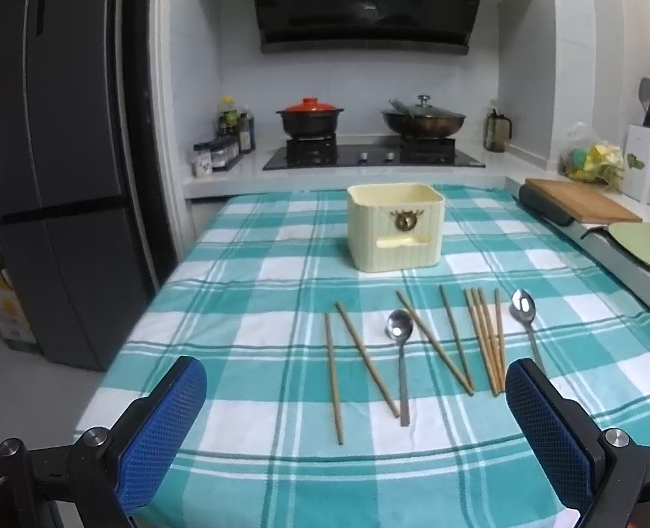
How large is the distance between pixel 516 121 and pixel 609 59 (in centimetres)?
49.7

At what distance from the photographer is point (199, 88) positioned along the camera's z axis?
3.619 feet

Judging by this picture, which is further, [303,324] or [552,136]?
[552,136]

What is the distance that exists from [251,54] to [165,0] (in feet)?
2.053

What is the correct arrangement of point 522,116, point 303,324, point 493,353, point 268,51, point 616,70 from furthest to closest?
point 268,51 → point 522,116 → point 616,70 → point 303,324 → point 493,353

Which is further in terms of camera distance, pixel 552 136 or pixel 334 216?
pixel 552 136

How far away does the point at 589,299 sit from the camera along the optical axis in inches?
18.84

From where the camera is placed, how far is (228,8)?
121.6cm

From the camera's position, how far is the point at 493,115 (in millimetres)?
1297

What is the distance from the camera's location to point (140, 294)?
44.37 inches

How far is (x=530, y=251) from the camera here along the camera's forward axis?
2.117ft

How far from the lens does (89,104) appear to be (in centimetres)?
84.1

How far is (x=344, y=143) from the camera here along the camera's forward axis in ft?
4.810

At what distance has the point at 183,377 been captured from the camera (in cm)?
9.8

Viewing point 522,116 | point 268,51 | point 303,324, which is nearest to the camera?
point 303,324

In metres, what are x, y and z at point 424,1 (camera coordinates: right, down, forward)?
(0.351, -0.987, 1.043)

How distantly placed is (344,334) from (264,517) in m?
0.265

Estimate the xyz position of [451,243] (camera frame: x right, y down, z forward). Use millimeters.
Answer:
(256, -42, 696)

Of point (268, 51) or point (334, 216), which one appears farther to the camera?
point (268, 51)

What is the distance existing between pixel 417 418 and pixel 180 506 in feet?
0.810

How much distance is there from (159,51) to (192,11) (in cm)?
31.9

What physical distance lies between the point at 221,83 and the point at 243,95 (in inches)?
4.64

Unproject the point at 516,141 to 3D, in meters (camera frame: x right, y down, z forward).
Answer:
(0.777, -0.504, 1.258)
